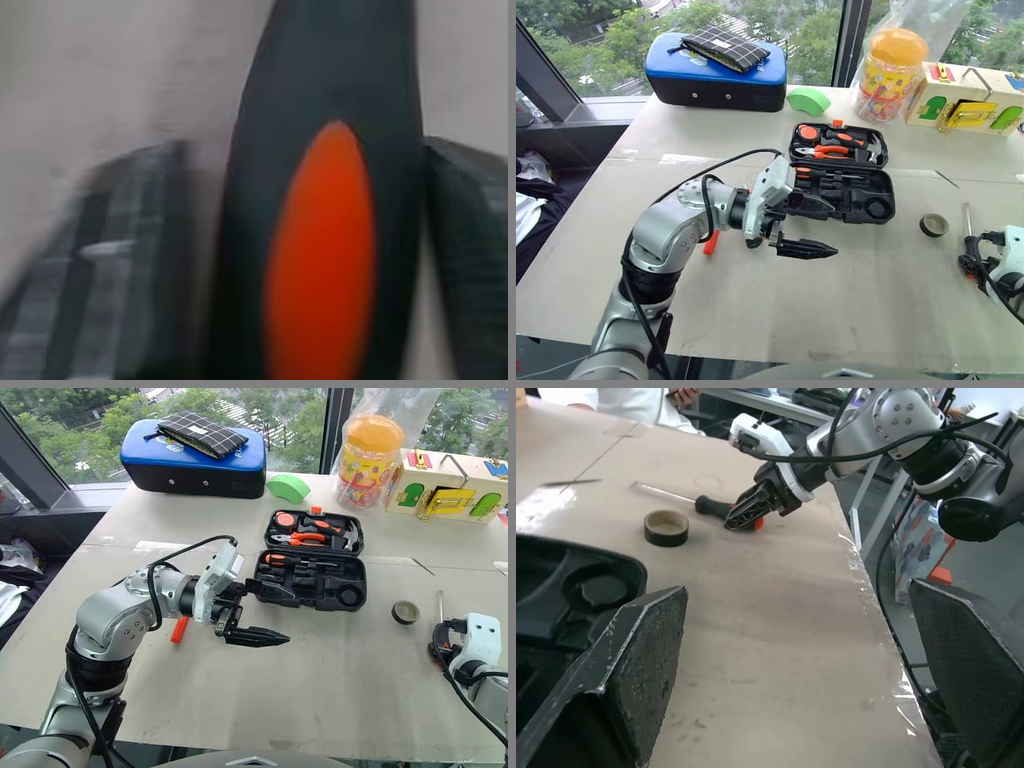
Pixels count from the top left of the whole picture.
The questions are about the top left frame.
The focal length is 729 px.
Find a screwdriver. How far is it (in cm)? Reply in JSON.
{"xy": [325, 201], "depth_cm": 8.5}
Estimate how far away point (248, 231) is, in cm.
8.7
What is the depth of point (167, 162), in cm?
8.7
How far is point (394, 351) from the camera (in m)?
0.08
